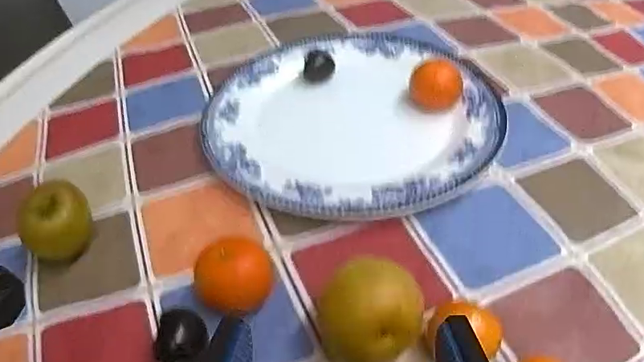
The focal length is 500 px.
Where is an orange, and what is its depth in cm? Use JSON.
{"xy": [230, 271], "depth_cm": 22.8}
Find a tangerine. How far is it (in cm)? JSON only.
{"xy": [436, 86], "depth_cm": 34.4}
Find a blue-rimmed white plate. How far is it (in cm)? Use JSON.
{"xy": [337, 148], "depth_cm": 33.2}
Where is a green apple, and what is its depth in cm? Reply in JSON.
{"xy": [56, 227], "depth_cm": 24.5}
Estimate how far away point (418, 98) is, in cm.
35.4
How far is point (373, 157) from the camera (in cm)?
32.5
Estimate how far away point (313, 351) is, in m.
0.229
